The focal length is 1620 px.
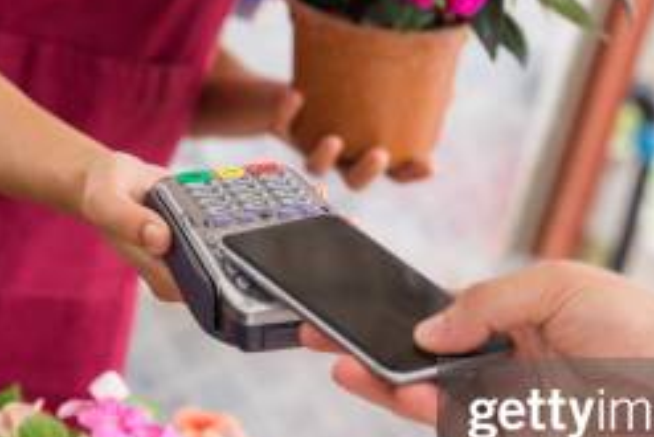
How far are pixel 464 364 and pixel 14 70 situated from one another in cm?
69

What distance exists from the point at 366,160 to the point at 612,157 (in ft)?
5.86

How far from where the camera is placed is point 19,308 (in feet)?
4.93

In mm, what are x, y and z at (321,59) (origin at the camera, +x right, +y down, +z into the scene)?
(-5, -135, 1387)

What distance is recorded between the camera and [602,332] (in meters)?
0.90

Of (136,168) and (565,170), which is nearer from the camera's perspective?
(136,168)

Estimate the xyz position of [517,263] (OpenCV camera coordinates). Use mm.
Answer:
(295, 70, 2512)

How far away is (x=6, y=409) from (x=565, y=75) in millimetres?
1438

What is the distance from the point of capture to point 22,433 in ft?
3.42

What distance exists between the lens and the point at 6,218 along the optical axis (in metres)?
1.48

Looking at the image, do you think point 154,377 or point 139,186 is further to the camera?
point 154,377

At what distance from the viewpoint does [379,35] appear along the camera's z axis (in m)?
1.33

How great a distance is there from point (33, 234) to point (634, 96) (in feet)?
3.90

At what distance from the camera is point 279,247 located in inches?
35.7

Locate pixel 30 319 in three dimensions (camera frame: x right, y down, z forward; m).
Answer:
(-0.28, 0.09, 1.51)

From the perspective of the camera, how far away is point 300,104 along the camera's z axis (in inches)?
56.5

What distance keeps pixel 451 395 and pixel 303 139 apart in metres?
0.63

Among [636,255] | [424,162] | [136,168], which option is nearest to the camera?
[136,168]

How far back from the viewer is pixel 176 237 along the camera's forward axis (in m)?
0.94

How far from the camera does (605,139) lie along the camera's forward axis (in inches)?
96.3

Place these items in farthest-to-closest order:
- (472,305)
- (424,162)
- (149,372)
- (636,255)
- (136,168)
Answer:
(636,255), (149,372), (424,162), (136,168), (472,305)

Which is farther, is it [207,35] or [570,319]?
[207,35]

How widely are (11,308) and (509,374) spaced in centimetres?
73
